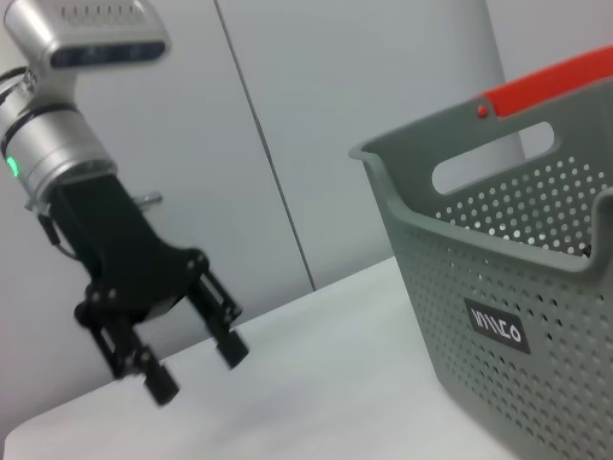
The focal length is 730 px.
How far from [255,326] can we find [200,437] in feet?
0.70

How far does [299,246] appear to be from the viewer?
2.871 feet

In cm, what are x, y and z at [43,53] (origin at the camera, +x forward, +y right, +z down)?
(44.5, -16.1, -10.8)

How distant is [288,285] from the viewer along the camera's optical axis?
87.8 cm

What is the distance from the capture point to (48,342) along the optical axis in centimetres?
80.3

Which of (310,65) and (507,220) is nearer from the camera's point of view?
(507,220)

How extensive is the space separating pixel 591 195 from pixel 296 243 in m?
0.36

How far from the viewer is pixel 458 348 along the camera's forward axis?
0.48 m

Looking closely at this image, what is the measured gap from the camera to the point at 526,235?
61.0cm

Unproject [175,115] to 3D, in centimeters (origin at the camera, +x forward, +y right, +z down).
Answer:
(80.5, -14.6, -12.8)

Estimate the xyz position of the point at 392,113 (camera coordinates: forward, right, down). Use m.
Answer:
(0.882, 0.103, -0.141)

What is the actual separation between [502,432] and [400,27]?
1.786 feet

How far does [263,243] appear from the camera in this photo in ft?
2.82

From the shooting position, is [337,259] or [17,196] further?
[337,259]

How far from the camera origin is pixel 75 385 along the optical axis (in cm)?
81.6

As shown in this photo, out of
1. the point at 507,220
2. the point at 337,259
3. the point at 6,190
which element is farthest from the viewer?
the point at 337,259

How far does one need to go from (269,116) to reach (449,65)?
0.23 m

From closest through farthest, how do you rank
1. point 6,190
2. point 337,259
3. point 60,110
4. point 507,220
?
1. point 60,110
2. point 507,220
3. point 6,190
4. point 337,259

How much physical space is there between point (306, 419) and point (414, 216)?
22.2 centimetres

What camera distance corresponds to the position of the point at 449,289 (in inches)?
17.57

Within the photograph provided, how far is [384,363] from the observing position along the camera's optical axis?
25.06 inches

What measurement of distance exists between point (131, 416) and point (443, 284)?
381 mm

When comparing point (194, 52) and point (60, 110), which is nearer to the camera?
point (60, 110)
